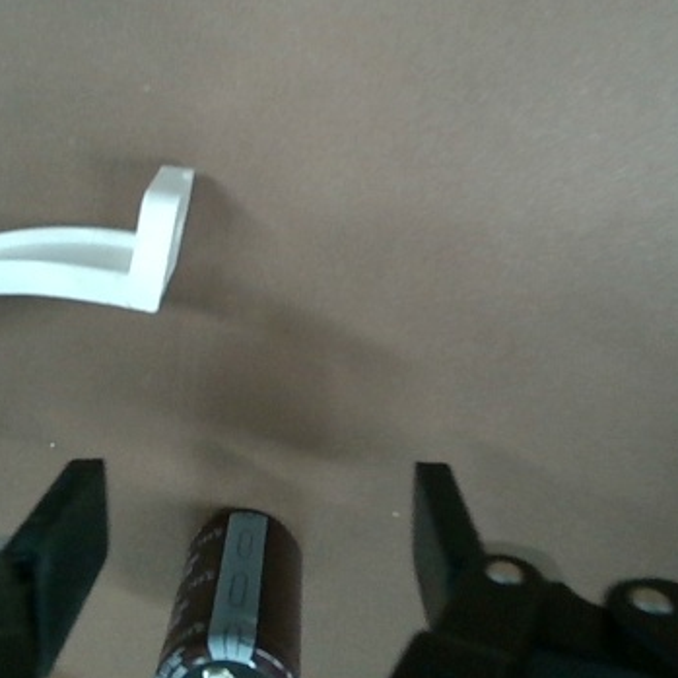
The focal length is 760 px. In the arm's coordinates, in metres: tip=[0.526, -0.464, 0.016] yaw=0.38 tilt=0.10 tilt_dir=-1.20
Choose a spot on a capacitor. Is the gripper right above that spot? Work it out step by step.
Capacitor: at (232, 638)
Where the gripper would land: (263, 477)
Error right in the image ≈ -0.005 m
Error up in the image ≈ -0.012 m
Image right, in the arm's axes = (cos(yaw), sin(yaw)) = (cos(0.38), sin(0.38)) = (0.929, 0.371)
Image up, in the arm's axes = (-sin(yaw), cos(yaw)) = (-0.371, 0.929)
Move = error right · image right + error up · image up = -0.005 · (0.929, 0.371) + (-0.012) · (-0.371, 0.929) = (0.000, -0.013) m
New position = tip + move = (0.526, -0.464) + (0.000, -0.013) = (0.526, -0.477) m
Length of the move = √(0.000² + (-0.013)²) = 0.013 m
Lined up (within 0.02 m)? 0.013 < 0.02, so yes
